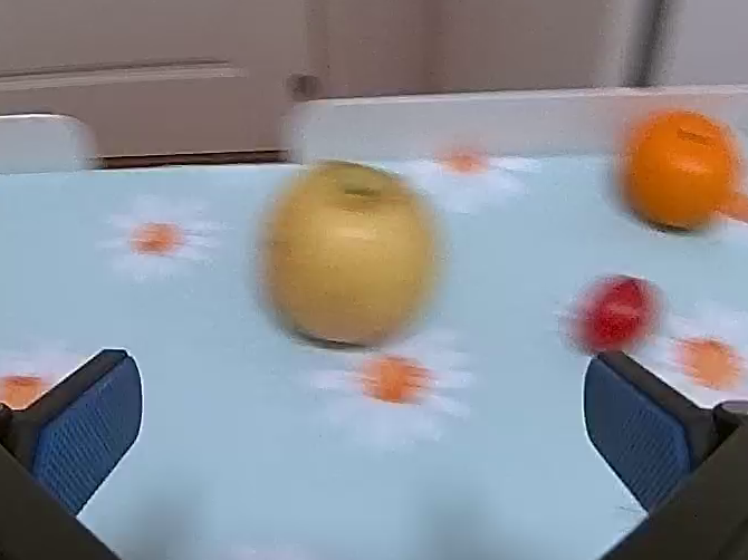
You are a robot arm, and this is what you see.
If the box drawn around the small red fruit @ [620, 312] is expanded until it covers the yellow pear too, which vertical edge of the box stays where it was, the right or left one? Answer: right
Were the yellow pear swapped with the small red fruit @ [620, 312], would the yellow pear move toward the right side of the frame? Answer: yes
